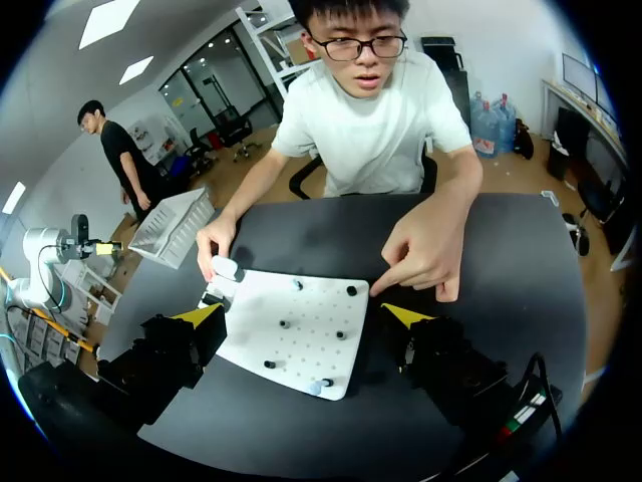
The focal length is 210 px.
Prompt: Would you say the spot at pixel (449, 301) sits under 0.1m away from the camera? Return JSON.
Response: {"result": false}

Prompt: What is the depth value of the spot at pixel (432, 237) in m? Roughly is fine. Return JSON.
Response: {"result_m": 0.17}

Prompt: Camera distance of the spot at pixel (143, 298) in m? Roughly is fine. Return JSON.
Response: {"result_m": 0.46}

Prompt: Checking: how far is the spot at pixel (281, 209) from my camera right now in m? Roughly is fine. Return JSON.
Response: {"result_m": 0.47}

Prompt: Is the spot at pixel (435, 252) or the spot at pixel (341, 268) the nearer one? Return JSON.
Response: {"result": "spot at pixel (435, 252)"}

Prompt: what depth is the spot at pixel (248, 308) at
I need it in m. Roughly is fine. Return JSON.
Response: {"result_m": 0.31}

